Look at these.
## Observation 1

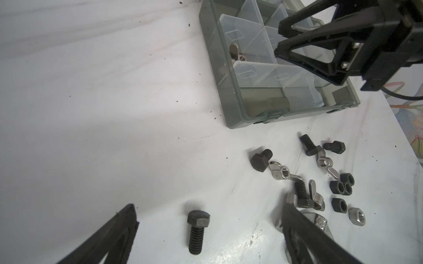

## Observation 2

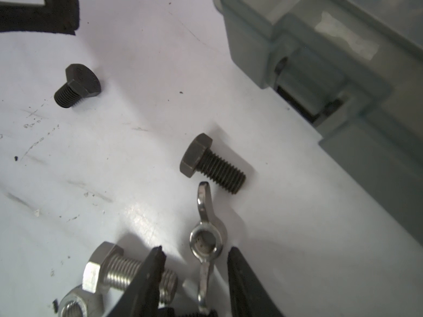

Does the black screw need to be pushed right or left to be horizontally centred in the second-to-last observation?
left
